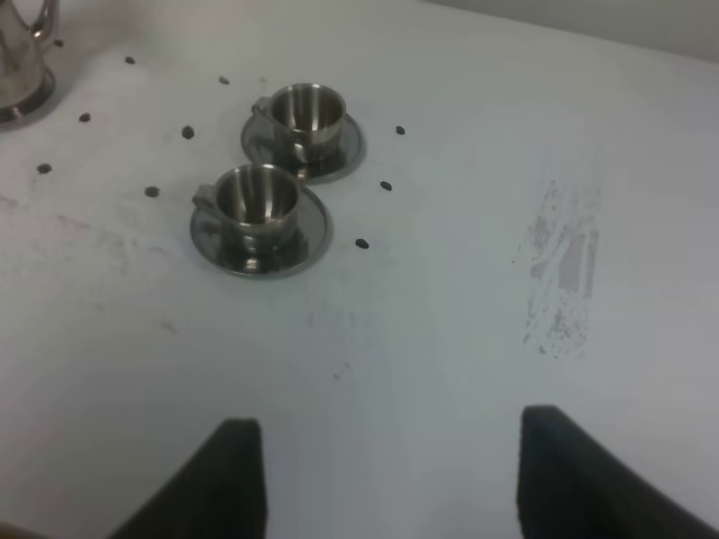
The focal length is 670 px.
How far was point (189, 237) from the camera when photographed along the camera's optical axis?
47.1cm

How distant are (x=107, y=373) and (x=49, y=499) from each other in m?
0.076

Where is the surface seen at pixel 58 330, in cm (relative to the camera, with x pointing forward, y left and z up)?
(41.3, 18.0, -3.4)

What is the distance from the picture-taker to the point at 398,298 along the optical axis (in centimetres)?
44.7

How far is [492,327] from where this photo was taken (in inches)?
17.14

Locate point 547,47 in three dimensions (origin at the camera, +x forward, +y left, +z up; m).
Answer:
(0.667, -0.186, 0.221)

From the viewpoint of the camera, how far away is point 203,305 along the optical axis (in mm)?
432

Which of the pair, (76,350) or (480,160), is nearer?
(76,350)

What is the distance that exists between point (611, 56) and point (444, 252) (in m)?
0.326

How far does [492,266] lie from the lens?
18.53 inches

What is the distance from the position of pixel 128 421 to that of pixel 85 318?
0.081 m

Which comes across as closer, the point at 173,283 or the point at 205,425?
the point at 205,425

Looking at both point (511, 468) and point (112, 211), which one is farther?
point (112, 211)

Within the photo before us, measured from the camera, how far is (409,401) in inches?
15.59

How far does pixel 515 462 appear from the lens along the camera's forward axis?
37.6cm

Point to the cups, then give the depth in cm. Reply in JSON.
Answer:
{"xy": [260, 201], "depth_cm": 46.8}

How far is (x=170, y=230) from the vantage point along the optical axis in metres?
0.473

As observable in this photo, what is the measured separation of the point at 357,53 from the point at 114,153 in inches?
9.83
